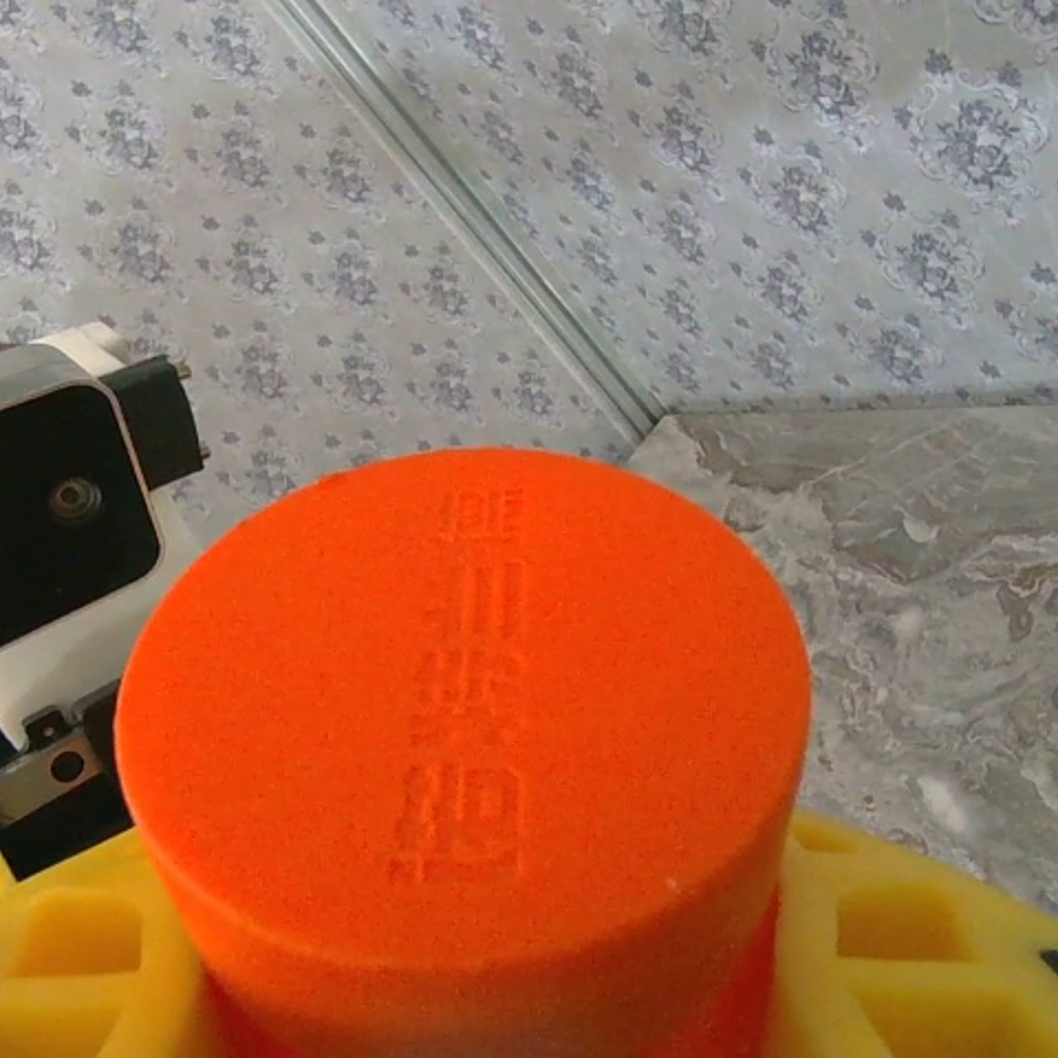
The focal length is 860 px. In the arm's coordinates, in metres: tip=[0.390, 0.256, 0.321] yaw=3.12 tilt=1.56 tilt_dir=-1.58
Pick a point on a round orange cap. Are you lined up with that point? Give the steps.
Round orange cap: at (461, 726)
Going straight down, the gripper lands: below the image
Gap right in the image ≈ 0.019 m
Gap up in the image ≈ -0.021 m (measured in the arm's xy plane; from this camera angle, the point appears above the landing spot)
Image right, in the arm's axes = (cos(yaw), sin(yaw)) = (cos(3.12), sin(3.12)) = (-1.000, 0.022)
Image up, in the arm's axes = (-sin(yaw), cos(yaw)) = (-0.022, -1.000)
Move = gap right × image right + gap up × image up = 0.019 × (-1.000, 0.022) + (-0.021) × (-0.022, -1.000) = (-0.019, 0.021) m
New position = tip + move = (0.390, 0.256) + (-0.019, 0.021) = (0.371, 0.277) m
Length of the move = √((-0.019)² + 0.021²) = 0.028 m
Lined up (within 0.02 m)? 0.028 ≥ 0.02, so no
